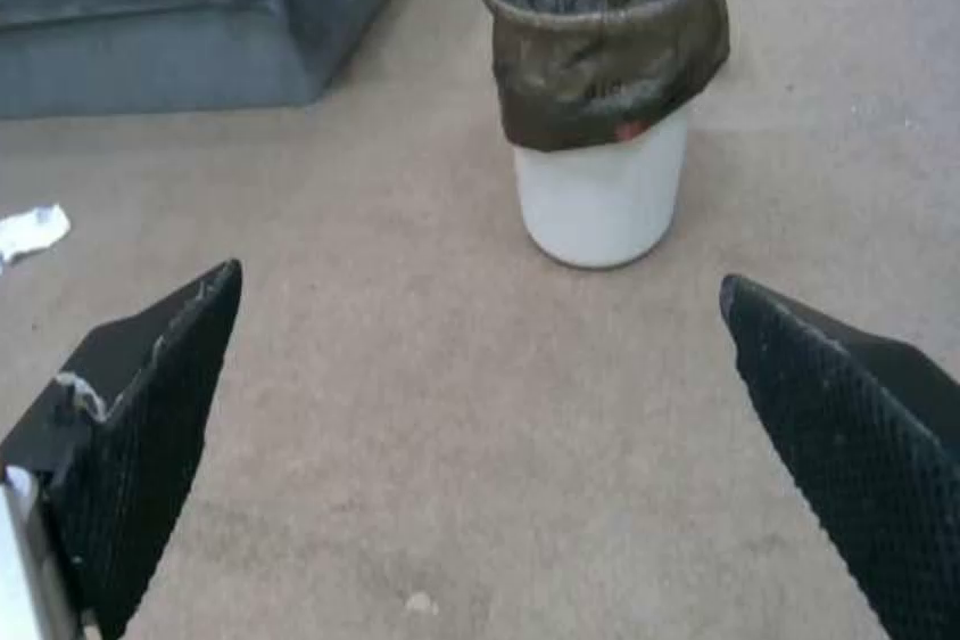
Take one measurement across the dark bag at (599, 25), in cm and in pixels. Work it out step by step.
Actual size ~ 22.7 cm
Opposite edges: (494, 43), (726, 5)
Apparent size = sqrt((726 - 494)**2 + (43 - 5)**2) = 235 px
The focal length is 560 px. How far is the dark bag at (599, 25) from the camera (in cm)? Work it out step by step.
Depth = focal length * actual size / apparent size = 560 * 22.7 / 235 = 54.1 cm
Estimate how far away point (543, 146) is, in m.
0.60
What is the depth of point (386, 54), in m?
1.17
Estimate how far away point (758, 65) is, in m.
0.85
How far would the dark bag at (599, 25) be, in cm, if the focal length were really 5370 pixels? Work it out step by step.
Depth = focal length * actual size / apparent size = 5370 * 22.7 / 235 = 518.7 cm
